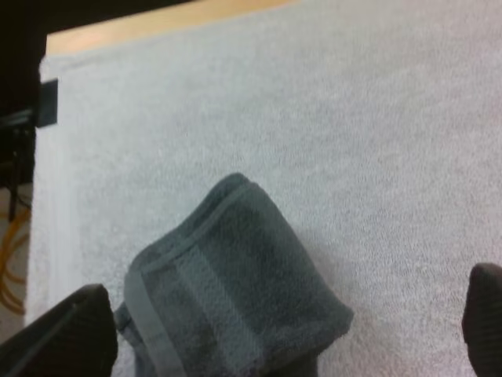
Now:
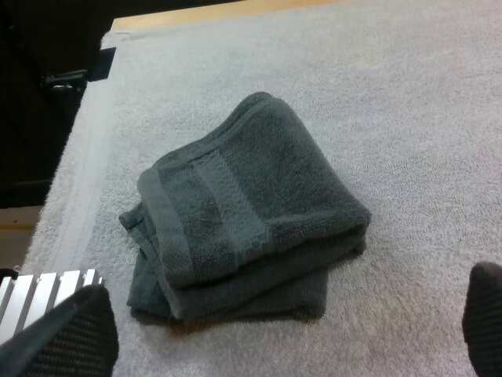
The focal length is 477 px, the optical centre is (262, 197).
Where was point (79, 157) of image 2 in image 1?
[49, 233]
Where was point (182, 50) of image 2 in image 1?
[131, 80]
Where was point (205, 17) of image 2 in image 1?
[148, 31]
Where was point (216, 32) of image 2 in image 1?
[164, 53]
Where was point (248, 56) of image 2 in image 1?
[203, 85]
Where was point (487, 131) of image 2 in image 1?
[448, 173]
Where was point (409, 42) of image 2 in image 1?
[366, 59]
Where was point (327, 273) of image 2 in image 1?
[316, 356]
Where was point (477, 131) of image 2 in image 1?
[439, 174]
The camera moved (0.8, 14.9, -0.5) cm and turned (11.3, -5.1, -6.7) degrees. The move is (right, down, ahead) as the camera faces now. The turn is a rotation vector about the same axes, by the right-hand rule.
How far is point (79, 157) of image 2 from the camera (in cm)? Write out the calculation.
In image 1: (49, 233)
Lens distortion: small
Without the rotation = (49, 233) rotated by (-11.3, 5.1, 6.7) degrees = (85, 304)
Disparity in y = 304 − 157 = 147 px
Pixels from centre = 304 − 197 = 107 px
Depth = (focal length × move down − pixels from centre × move ahead) / disparity = (477 × 14.9 − 107 × (-0.5)) / 147 = (7107.3 − (-53.5)) / 147 = 7160.8 / 147 = 48.7 cm
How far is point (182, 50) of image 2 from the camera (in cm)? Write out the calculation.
In image 1: (131, 80)
Lens distortion: small
Without the rotation = (131, 80) rotated by (-11.3, 5.1, 6.7) degrees = (187, 166)
Disparity in y = 166 − 50 = 116 px
Pixels from centre = 166 − 197 = -31 px
Depth = (focal length × move down − pixels from centre × move ahead) / disparity = (477 × 14.9 − (-31) × (-0.5)) / 116 = (7107.3 − 15.5) / 116 = 7091.8 / 116 = 61.1 cm
